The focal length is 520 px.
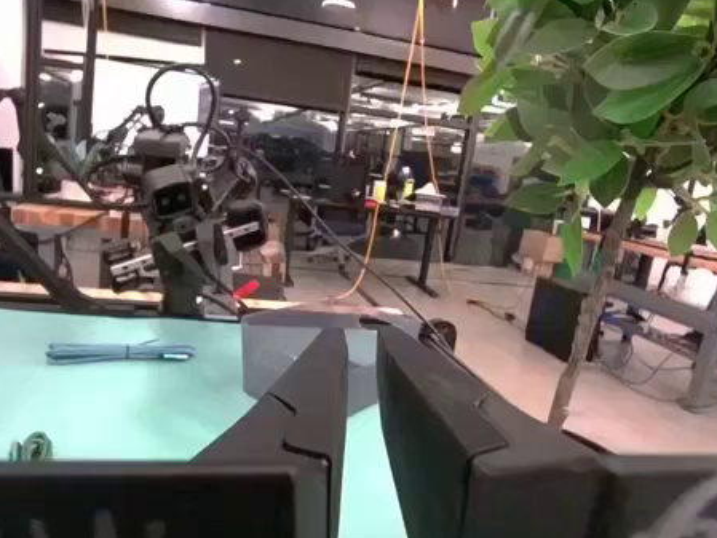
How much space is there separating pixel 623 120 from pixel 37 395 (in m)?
0.528

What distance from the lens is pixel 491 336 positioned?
143.49 inches

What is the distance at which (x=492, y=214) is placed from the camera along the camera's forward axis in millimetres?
5491

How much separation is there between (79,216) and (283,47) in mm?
3392

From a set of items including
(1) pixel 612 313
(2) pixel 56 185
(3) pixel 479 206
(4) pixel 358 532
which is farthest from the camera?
(3) pixel 479 206

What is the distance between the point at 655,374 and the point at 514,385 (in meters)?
1.106

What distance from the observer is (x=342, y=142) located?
468.7 cm

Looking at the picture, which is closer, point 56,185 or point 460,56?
point 56,185

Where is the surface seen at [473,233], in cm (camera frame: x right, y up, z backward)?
(118.2, 36.7, -548.7)

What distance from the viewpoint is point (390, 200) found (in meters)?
4.290

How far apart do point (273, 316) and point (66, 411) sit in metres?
0.241

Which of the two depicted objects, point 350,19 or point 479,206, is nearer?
point 350,19

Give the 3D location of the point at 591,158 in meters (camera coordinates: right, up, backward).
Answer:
(0.103, 0.049, -0.237)

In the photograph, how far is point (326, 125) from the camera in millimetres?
4612

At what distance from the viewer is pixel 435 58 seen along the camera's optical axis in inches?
186.78

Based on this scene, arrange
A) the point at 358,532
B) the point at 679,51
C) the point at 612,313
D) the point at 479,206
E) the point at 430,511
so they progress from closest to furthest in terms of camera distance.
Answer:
the point at 430,511, the point at 679,51, the point at 358,532, the point at 612,313, the point at 479,206

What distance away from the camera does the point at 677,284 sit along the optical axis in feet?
10.932

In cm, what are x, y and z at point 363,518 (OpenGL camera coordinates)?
(0.3, -18.7, -39.1)

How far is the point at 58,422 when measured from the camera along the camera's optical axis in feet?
1.454

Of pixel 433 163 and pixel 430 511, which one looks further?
pixel 433 163

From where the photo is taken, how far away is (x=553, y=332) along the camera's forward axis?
3.489 metres

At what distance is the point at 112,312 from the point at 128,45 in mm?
4323

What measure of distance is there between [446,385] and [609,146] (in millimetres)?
199
